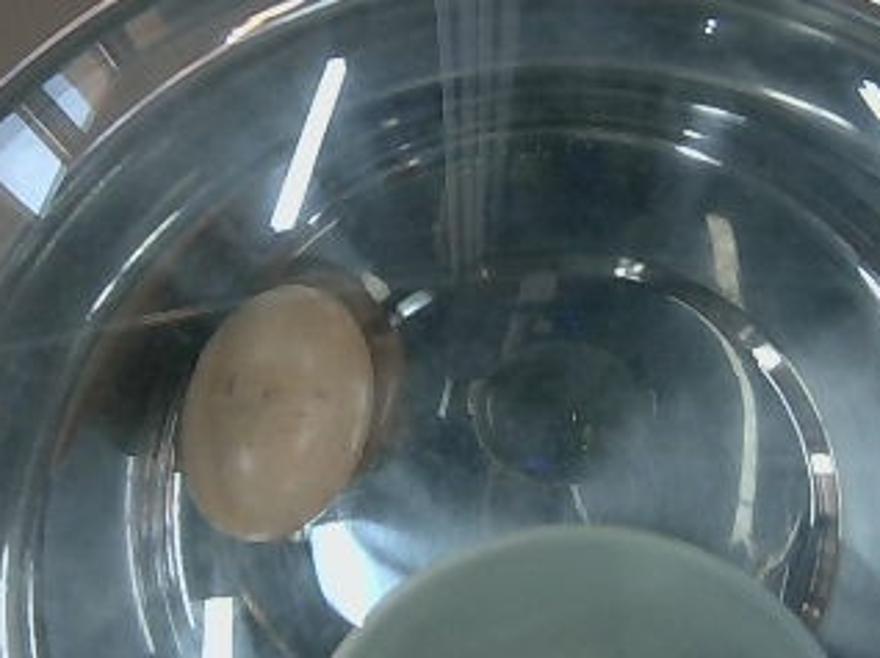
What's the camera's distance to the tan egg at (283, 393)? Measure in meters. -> Depth: 0.271 m.
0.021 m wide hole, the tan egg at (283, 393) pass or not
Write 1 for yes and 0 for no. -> 0
